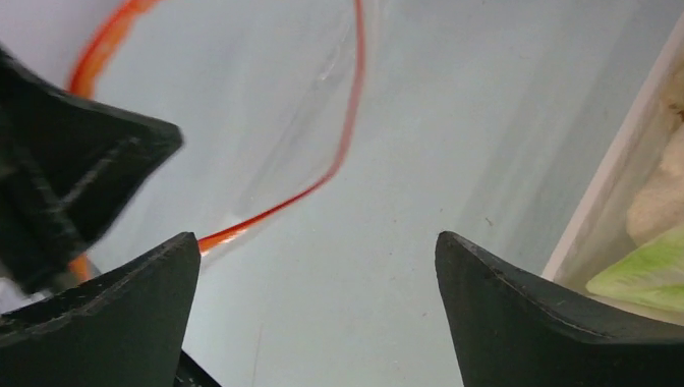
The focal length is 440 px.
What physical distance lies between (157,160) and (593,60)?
299mm

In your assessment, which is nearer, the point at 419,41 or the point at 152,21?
the point at 419,41

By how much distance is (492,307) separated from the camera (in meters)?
0.104

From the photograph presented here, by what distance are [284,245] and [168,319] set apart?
28.5cm

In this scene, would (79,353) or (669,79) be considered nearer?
(79,353)

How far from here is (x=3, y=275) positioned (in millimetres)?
130

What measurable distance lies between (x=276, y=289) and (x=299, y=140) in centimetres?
14.1

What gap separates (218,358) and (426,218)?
23.9cm

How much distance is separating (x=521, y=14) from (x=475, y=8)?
0.036 metres

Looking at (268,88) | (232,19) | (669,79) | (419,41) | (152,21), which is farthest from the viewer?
(152,21)

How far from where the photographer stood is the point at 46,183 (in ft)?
0.509

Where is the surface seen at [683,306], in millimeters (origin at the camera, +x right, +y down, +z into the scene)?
(161, 53, 214)

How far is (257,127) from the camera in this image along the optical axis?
0.439 metres

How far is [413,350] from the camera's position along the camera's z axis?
0.336 meters

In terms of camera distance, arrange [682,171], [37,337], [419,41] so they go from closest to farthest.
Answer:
[37,337] < [682,171] < [419,41]

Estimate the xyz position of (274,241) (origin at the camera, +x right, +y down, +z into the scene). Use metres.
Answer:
(-0.064, 0.045, 0.407)

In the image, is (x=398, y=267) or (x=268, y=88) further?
(x=268, y=88)

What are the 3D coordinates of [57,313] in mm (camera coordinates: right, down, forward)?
(-52, 22, 77)

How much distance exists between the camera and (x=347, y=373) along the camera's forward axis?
356 millimetres

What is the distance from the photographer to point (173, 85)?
1.657 ft

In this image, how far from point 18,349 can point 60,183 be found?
0.124m

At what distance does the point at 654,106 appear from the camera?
0.757ft

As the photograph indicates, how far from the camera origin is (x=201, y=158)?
46.6cm
